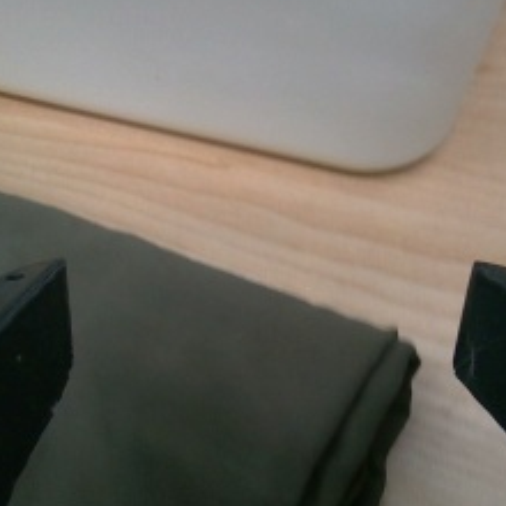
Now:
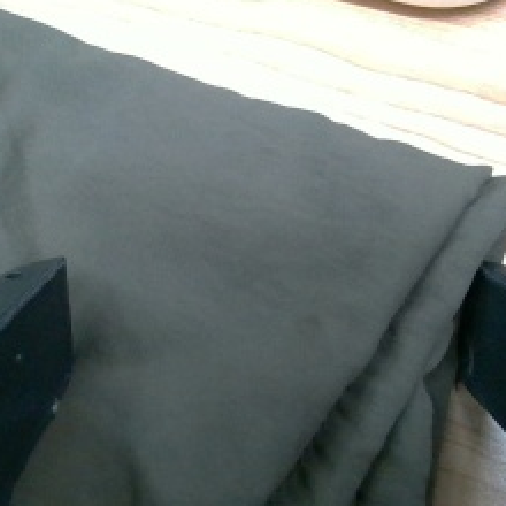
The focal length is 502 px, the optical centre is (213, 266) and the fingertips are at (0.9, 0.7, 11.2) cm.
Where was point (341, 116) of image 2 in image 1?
[290, 271]
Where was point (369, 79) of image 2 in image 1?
[313, 236]
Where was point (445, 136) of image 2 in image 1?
[375, 285]
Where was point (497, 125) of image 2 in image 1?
[417, 274]
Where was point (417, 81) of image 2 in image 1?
[353, 236]
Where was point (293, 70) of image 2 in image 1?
[252, 229]
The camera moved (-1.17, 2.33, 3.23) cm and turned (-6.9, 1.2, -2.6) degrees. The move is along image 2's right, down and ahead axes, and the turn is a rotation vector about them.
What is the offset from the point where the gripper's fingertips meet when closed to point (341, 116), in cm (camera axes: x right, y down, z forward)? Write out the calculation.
Match in image 1: (290, 271)
Lens distortion: small
With the camera's turn undone = (290, 271) rotated by (6.9, -1.2, 2.6) degrees = (281, 214)
Parallax in y = 214 - 116 = 98 px
Pixels from centre = 214 - 266 = -52 px
Depth = (focal length * move down - pixels from centre * move ahead) / parallax = (502 * 2.33 - (-52) * 3.23) / 98 = (1169.66 - (-167.96)) / 98 = 1337.62 / 98 = 13.6 cm
Right of the camera = (x - centre x) * depth / focal length = (341 - 213) * 13.6 / 502 = 3.5 cm
Down from the camera = (y - centre y) * depth / focal length = (116 - 266) * 13.6 / 502 = -4.1 cm
Offset = (right, down, depth) - fingertips = (3.5, -4.1, 13.6) - (0.9, 0.7, 11.2) = (2.6, -4.8, 2.4) cm
Would closing now pinch that exact spot? no
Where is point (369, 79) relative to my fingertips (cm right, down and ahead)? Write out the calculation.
Match in image 1: (313, 236)
Lens distortion: small
With the camera's turn undone = (313, 236) rotated by (6.9, -1.2, 2.6) degrees = (306, 179)
Parallax in y = 179 - 79 = 100 px
Pixels from centre = 179 - 266 = -87 px
Depth = (focal length * move down - pixels from centre * move ahead) / parallax = (502 * 2.33 - (-87) * 3.23) / 100 = (1169.66 - (-281.01)) / 100 = 1450.67 / 100 = 14.5 cm
Right of the camera = (x - centre x) * depth / focal length = (369 - 213) * 14.5 / 502 = 4.5 cm
Down from the camera = (y - centre y) * depth / focal length = (79 - 266) * 14.5 / 502 = -5.4 cm
Offset = (right, down, depth) - fingertips = (4.5, -5.4, 14.5) - (0.9, 0.7, 11.2) = (3.6, -6.1, 3.3) cm
Would closing now pinch that exact spot? no
